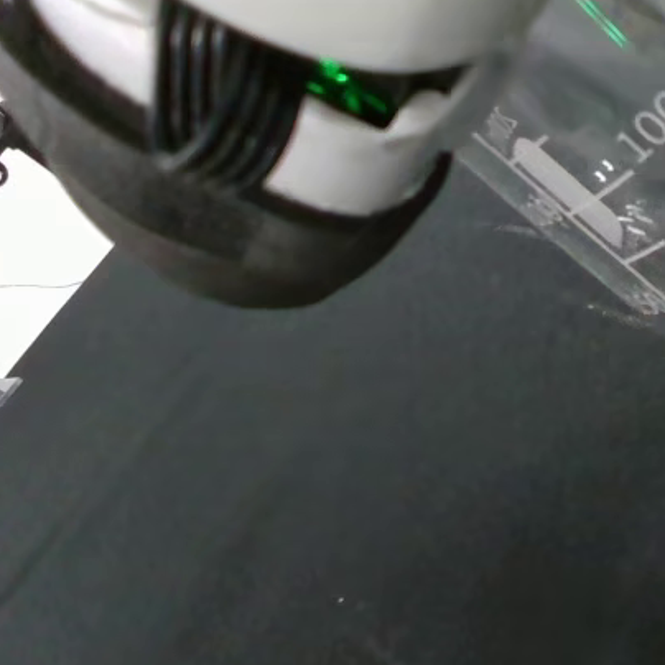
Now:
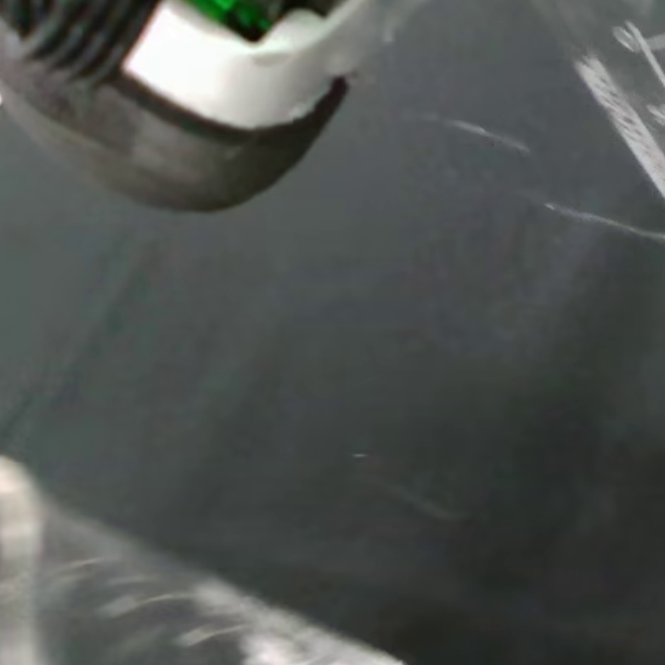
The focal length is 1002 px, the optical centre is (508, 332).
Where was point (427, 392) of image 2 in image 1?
[425, 525]
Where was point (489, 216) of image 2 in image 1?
[526, 324]
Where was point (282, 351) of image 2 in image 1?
[293, 478]
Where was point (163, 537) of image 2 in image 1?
out of view
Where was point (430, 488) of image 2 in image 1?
[406, 645]
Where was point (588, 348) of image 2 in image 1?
[611, 471]
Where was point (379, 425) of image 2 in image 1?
[368, 564]
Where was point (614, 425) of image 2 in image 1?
[630, 571]
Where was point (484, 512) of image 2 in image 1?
out of view
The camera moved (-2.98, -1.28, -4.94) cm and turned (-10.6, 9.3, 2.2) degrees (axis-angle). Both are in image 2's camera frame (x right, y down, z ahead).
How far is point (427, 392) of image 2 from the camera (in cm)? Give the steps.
Match in image 1: (425, 525)
Lens distortion: small
Without the rotation = (425, 525) rotated by (10.6, -9.3, -2.2) degrees = (264, 346)
Disparity in x = 264 - 427 = -163 px
Pixels from centre = 264 - 508 = -244 px
Depth = (focal length · move right - pixels from centre · move ahead) / disparity = (1002 · (-2.98) - (-244) · (-4.94)) / (-163) = (-2985.96 - 1205.36) / (-163) = -4191.32 / (-163) = 25.7 cm
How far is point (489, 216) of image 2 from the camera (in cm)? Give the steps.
Match in image 1: (526, 324)
Lens distortion: small
Without the rotation = (526, 324) rotated by (10.6, -9.3, -2.2) degrees = (357, 137)
Disparity in x = 357 - 489 = -132 px
Pixels from centre = 357 - 508 = -151 px
Depth = (focal length · move right - pixels from centre · move ahead) / disparity = (1002 · (-2.98) - (-151) · (-4.94)) / (-132) = (-2985.96 - 745.94) / (-132) = -3731.9 / (-132) = 28.3 cm
